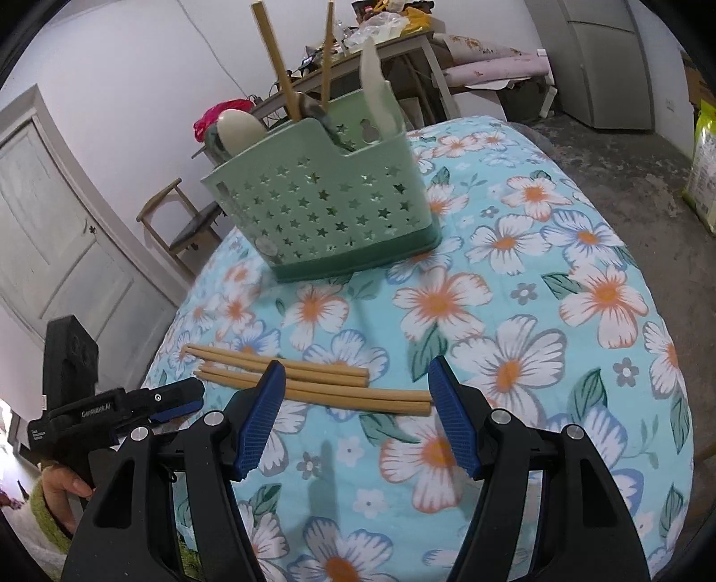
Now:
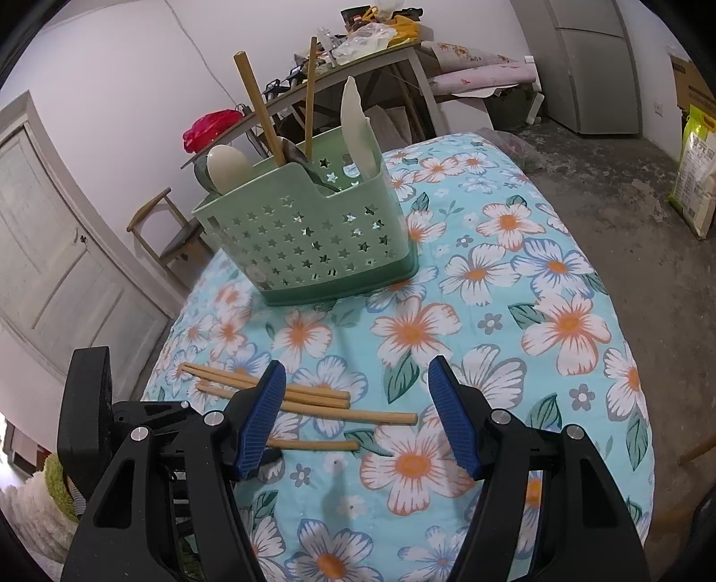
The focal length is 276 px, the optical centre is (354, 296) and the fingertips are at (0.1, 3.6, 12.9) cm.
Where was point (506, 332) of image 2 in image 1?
[542, 302]
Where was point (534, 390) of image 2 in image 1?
[576, 363]
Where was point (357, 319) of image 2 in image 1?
[377, 291]
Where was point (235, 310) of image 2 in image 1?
[244, 288]
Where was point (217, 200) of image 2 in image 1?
[227, 163]
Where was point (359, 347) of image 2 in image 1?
[379, 320]
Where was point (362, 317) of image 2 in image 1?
[382, 288]
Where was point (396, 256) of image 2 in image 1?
[419, 224]
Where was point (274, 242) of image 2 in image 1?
[287, 208]
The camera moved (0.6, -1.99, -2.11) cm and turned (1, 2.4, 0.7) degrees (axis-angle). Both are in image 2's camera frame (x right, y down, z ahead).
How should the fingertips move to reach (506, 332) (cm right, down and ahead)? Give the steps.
Match in image 1: (542, 302)
Lens distortion: too large to triangulate
Depth by eye ≈ 16.9 cm
Right of the camera ≈ 10.5 cm
Down from the camera ≈ 2.5 cm
From the fingertips = (right, down, depth) - fingertips = (10.5, 2.5, 16.9) - (0.1, 3.6, 12.9) = (10.4, -1.1, 4.0) cm
If I closed now, would that point be between the fingertips? no
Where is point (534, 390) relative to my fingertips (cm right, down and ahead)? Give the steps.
Match in image 1: (576, 363)
Lens distortion: too large to triangulate
Depth by eye ≈ 13.5 cm
Right of the camera ≈ 10.9 cm
Down from the camera ≈ 5.7 cm
From the fingertips = (right, down, depth) - fingertips = (10.9, 5.7, 13.5) - (0.1, 3.6, 12.9) = (10.8, 2.1, 0.6) cm
If I closed now, would that point be between the fingertips? no
